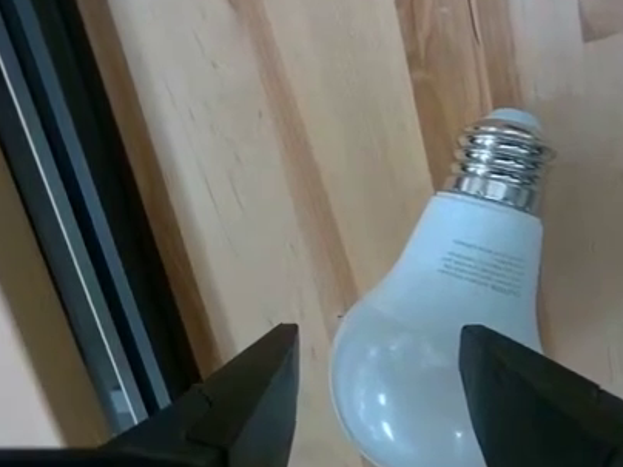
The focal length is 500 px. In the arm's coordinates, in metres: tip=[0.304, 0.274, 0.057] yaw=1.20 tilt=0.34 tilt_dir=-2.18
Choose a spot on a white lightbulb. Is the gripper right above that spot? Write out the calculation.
White lightbulb: pixel (431, 339)
Going straight down, the gripper lands at: (392, 328)
Error right in the picture ≈ 0.008 m
Error up in the picture ≈ -0.002 m
Picture right, in the arm's axes = (cos(yaw), sin(yaw)) = (cos(1.20), sin(1.20)) = (0.362, 0.932)
Picture up, in the arm's axes = (-sin(yaw), cos(yaw)) = (-0.932, 0.362)
Move = error right × picture right + error up × picture up = 0.008 × (0.362, 0.932) + (-0.002) × (-0.932, 0.362) = (0.005, 0.007) m
New position = tip + move = (0.304, 0.274) + (0.005, 0.007) = (0.309, 0.281) m
Length of the move = √(0.005² + 0.007²) = 0.009 m
Lined up (within 0.02 m)? 0.009 < 0.02, so yes
